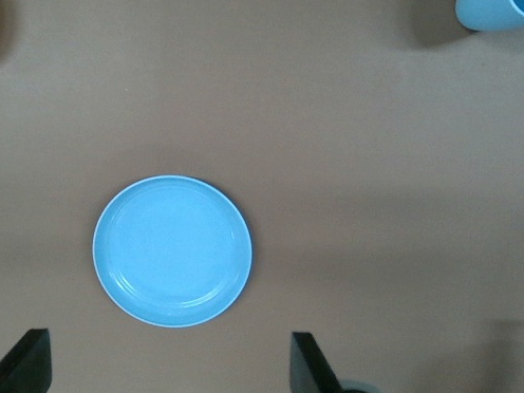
Say the blue cup is blown rightward. Does it drift toward the middle or the edge of the image?
Answer:
The edge
If a marble started at the blue plate at (171, 241) and rolled straight toward the right edge of the photo, would it cross the photo's centre line?
Answer:
Yes
